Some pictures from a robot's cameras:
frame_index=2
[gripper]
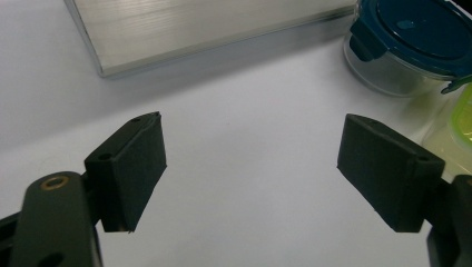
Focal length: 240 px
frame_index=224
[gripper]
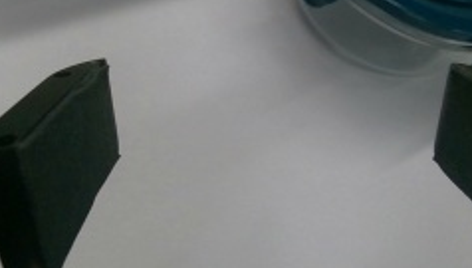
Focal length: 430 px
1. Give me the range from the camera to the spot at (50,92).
approximately 8.8 centimetres
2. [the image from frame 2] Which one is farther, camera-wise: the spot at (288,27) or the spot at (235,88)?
the spot at (288,27)
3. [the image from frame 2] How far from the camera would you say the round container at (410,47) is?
approximately 24.3 centimetres
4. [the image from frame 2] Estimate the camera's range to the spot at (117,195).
approximately 7.2 centimetres
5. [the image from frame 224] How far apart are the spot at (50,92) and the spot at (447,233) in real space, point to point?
approximately 21.1 centimetres
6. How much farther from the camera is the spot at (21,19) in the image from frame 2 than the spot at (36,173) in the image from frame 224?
18.8 centimetres
